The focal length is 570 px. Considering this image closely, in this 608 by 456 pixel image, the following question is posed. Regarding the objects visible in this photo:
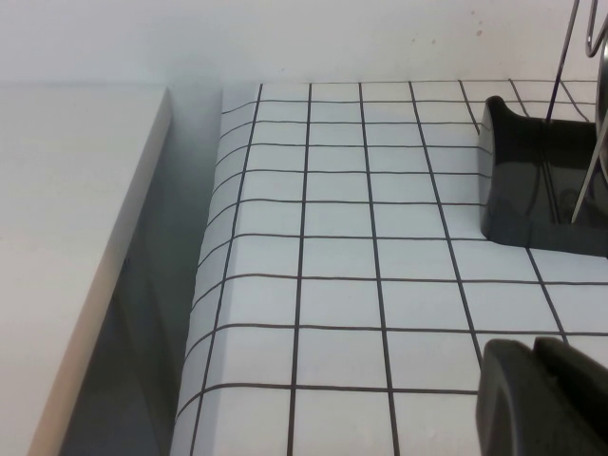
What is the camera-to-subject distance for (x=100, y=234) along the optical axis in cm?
40.5

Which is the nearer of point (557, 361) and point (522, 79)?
point (557, 361)

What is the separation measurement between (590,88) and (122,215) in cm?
45.0

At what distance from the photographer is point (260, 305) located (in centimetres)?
35.5

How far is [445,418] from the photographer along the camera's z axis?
0.298 metres

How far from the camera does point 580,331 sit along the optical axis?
338 mm

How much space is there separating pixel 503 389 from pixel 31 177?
44.6cm

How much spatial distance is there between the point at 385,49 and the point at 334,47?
4.9cm

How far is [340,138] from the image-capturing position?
0.494 meters

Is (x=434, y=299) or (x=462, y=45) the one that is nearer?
(x=434, y=299)

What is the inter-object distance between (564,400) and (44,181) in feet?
1.458

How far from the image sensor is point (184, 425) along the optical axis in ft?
0.976

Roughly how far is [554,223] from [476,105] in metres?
0.193

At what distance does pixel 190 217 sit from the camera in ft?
2.277

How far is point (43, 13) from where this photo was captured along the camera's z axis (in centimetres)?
54.7

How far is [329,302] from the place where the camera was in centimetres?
35.6

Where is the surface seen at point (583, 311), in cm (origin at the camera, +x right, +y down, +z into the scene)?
(17.1, 4.6, 34.8)

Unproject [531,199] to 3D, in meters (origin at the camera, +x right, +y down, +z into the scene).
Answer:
(0.170, -0.026, 0.426)

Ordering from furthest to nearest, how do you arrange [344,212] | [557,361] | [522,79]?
[522,79], [344,212], [557,361]

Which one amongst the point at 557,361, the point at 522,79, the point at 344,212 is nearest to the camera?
the point at 557,361

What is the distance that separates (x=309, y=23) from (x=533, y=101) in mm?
222

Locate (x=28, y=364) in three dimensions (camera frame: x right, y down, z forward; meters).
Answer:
(-0.151, 0.072, 0.322)
